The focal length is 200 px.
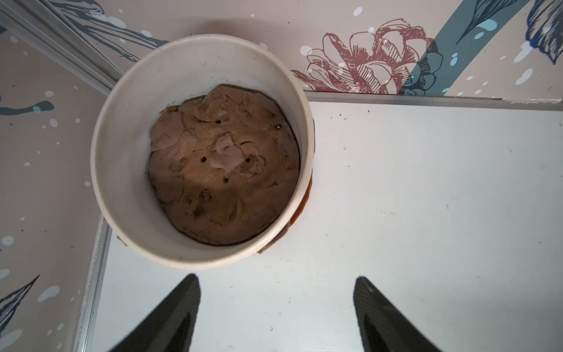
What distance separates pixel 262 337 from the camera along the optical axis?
0.982 feet

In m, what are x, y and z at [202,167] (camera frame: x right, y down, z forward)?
(-0.087, -0.004, 0.228)

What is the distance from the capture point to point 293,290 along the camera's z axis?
1.018 ft

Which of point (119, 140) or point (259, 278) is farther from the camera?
point (259, 278)

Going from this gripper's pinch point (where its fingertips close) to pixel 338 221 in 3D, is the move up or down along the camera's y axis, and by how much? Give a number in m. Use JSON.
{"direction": "down", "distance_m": 0.027}

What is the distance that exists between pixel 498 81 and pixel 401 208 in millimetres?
288

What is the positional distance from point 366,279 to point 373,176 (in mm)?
281

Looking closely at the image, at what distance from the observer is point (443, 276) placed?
1.018ft

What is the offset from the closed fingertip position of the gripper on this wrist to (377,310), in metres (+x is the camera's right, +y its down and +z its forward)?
(0.039, 0.000, -0.018)

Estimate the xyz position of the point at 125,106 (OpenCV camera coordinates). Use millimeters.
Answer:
(-152, -60, 196)

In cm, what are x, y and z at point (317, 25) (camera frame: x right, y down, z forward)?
(5.6, -19.5, 28.1)

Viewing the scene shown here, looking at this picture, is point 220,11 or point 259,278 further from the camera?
point 259,278

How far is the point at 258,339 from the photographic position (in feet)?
0.98

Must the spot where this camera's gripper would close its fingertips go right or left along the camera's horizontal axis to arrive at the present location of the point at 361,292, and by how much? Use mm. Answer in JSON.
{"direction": "right", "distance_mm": 39}

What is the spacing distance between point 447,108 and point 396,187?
173mm

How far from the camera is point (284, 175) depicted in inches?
8.92

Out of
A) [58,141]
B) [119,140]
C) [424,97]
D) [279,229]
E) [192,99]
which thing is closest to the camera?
[279,229]

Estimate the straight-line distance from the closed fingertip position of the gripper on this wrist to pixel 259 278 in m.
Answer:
0.25

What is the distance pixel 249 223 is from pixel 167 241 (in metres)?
0.08

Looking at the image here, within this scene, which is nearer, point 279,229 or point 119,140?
point 279,229

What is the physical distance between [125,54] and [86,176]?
8.32 inches

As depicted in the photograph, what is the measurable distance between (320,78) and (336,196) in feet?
0.68

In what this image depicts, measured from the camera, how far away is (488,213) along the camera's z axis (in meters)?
0.33

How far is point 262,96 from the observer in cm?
24.6

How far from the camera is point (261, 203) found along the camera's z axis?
0.21 meters

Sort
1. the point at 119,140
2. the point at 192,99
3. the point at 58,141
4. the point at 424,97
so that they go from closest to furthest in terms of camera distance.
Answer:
the point at 119,140 → the point at 192,99 → the point at 58,141 → the point at 424,97

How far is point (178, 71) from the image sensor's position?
0.22 meters
